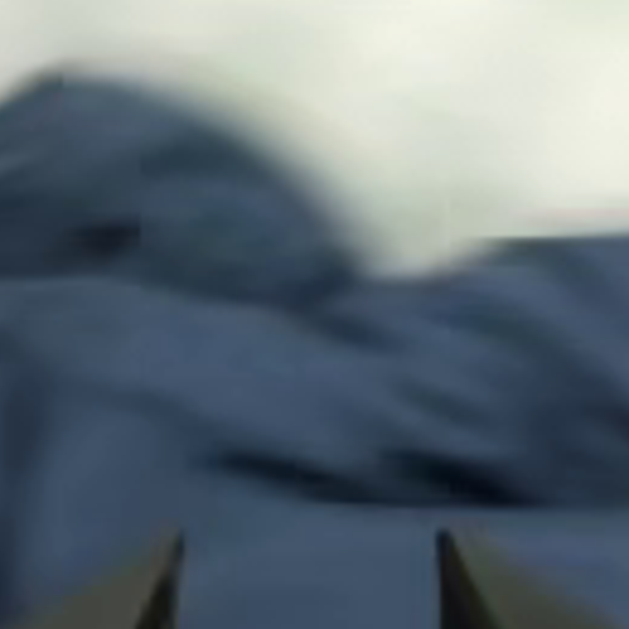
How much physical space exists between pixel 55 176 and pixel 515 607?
0.887 feet

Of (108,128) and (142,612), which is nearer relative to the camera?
(142,612)

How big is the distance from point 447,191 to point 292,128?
0.187 ft

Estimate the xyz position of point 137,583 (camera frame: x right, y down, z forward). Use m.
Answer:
(-0.026, 0.040, 0.165)

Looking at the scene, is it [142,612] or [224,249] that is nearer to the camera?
[142,612]

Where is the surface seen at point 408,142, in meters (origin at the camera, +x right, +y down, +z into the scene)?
(0.031, -0.057, 0.372)

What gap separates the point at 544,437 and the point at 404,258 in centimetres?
7.5

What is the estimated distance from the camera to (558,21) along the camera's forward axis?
0.36 metres

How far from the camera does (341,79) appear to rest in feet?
1.23

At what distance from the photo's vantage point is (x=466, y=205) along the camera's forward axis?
14.54 inches

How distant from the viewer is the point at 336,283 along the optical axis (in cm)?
37.2

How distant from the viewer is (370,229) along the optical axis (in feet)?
1.23

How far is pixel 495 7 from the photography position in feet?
1.20

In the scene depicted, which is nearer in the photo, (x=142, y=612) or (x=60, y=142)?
(x=142, y=612)

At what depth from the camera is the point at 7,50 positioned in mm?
400

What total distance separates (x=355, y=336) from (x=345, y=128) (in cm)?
7.1

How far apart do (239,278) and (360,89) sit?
0.247 ft

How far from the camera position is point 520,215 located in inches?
14.44

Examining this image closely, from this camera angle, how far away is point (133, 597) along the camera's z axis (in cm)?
15.9

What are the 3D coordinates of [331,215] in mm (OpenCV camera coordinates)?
(6, -34, 377)

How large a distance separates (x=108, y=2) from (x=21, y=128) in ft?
0.18
